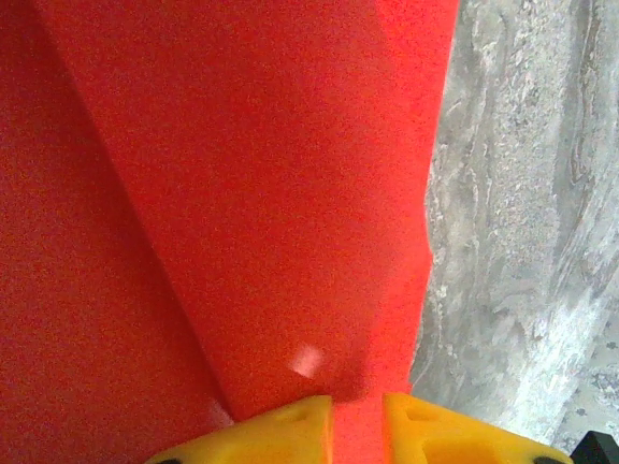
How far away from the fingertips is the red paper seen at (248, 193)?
About 5.7 centimetres.
